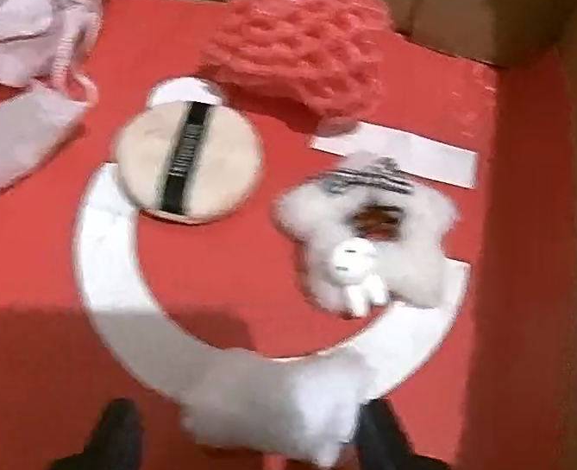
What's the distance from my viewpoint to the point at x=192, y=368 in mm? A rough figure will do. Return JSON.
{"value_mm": 154}
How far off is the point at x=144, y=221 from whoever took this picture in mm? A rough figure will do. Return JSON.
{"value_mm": 182}
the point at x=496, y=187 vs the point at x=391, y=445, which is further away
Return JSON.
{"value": "point at x=496, y=187"}
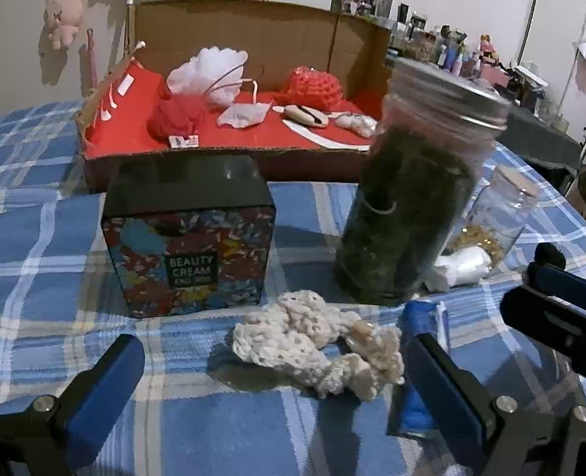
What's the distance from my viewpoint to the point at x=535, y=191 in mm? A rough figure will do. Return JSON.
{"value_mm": 172}
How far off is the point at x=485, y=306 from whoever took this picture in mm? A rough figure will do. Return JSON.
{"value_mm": 188}
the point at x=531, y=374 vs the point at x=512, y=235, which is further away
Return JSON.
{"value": "point at x=512, y=235"}
